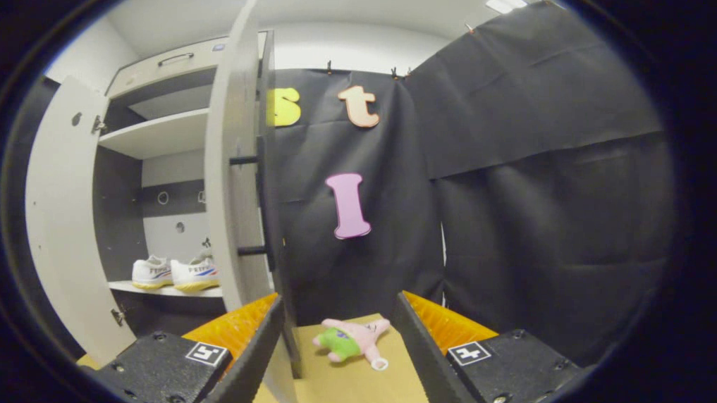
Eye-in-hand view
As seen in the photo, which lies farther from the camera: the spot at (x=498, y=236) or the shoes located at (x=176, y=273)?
spot at (x=498, y=236)

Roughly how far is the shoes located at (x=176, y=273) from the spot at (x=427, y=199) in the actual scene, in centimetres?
104.9

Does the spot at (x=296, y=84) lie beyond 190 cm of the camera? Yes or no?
No

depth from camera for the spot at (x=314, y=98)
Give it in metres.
1.026

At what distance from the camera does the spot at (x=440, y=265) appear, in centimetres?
106.7

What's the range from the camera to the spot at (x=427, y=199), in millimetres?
1081

